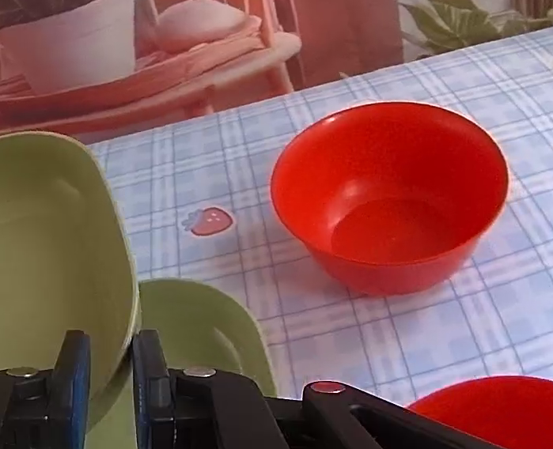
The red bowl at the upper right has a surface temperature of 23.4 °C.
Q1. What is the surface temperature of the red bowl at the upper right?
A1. Its surface temperature is 23.4 °C.

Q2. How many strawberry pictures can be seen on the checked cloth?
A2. Just one

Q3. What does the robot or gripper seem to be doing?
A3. It seems to be holding a green dish by its rim, perhaps to move or stack it.

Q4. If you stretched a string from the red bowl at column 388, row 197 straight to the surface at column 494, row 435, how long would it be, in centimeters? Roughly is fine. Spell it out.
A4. seventeen centimetres

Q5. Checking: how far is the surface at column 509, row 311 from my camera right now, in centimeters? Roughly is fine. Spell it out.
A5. twenty-eight centimetres

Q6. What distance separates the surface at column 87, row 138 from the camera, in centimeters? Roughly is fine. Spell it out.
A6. sixty-one centimetres

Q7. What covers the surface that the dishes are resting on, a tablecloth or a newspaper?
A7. Tablecloth

